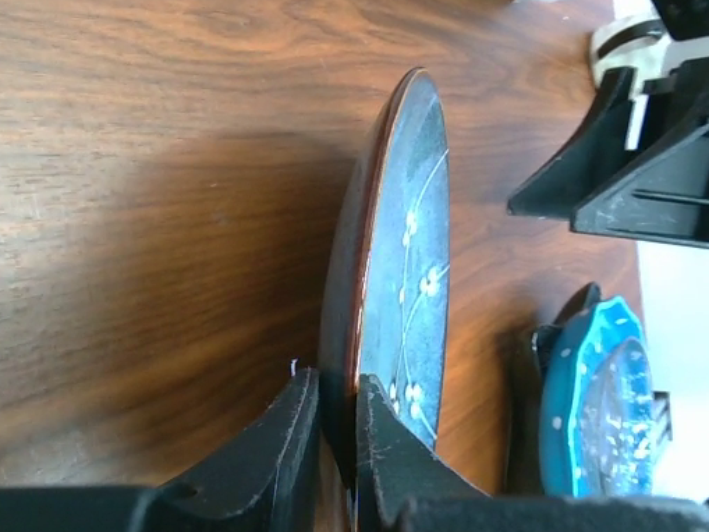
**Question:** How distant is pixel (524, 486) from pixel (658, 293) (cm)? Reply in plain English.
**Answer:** Roughly 49.8 cm.

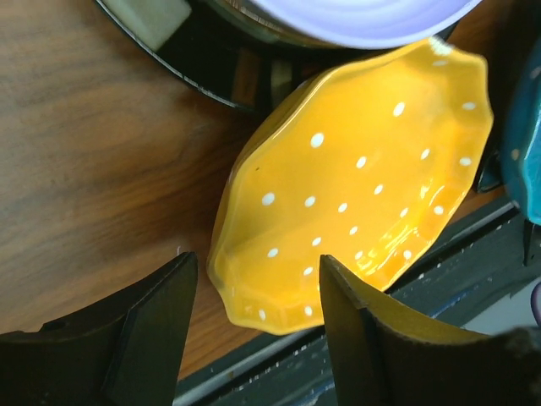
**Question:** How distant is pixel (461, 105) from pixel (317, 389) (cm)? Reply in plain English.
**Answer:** Roughly 26.2 cm.

